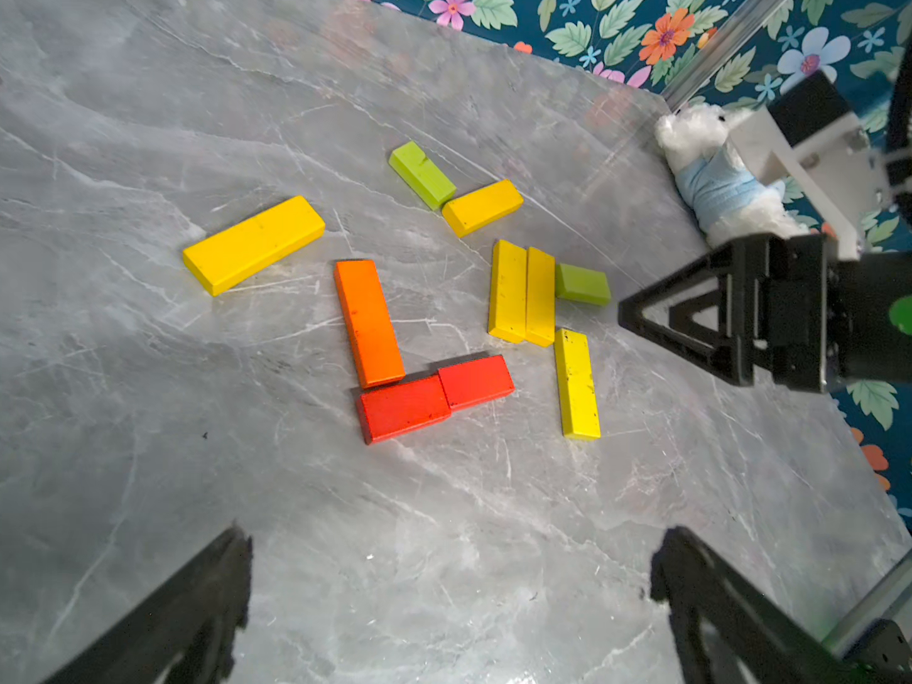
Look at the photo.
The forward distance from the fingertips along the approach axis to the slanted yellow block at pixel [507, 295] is 10.8 inches.
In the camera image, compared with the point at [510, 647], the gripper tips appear higher.
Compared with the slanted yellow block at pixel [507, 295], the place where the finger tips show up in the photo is lower.
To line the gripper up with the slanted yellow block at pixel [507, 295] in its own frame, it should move 1.5 inches to the right and 2.7 inches down.
